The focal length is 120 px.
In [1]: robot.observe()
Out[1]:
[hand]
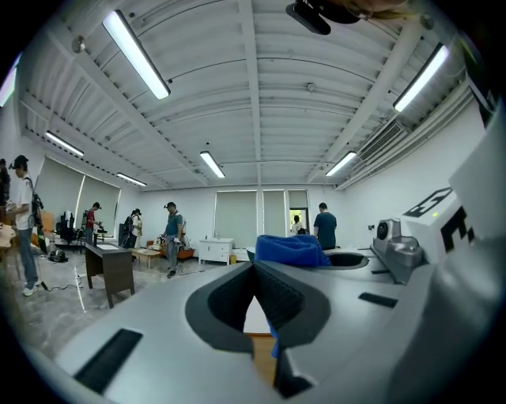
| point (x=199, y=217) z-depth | 13.4 ft |
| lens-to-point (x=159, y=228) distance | 12.9 ft |
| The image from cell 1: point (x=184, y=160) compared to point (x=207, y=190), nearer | point (x=184, y=160) |
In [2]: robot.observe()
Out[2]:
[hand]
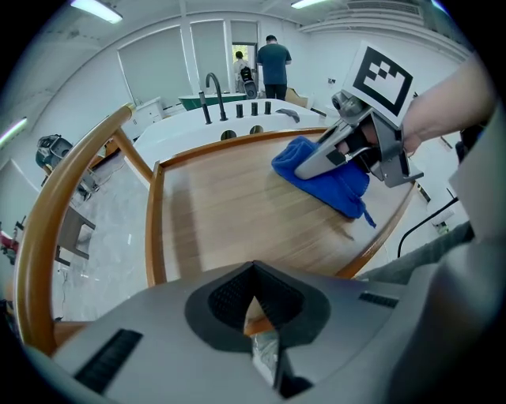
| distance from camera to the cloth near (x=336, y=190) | 0.5 ft |
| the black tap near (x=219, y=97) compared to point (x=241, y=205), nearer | point (x=241, y=205) |
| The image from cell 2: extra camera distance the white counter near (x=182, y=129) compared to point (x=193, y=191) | 1.5 ft |
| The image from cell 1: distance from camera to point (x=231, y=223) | 13.6 ft |
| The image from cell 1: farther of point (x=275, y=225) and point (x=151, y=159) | point (x=275, y=225) |
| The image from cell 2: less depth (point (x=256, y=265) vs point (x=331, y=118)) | point (x=256, y=265) |
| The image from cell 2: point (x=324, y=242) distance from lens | 0.4 ft |
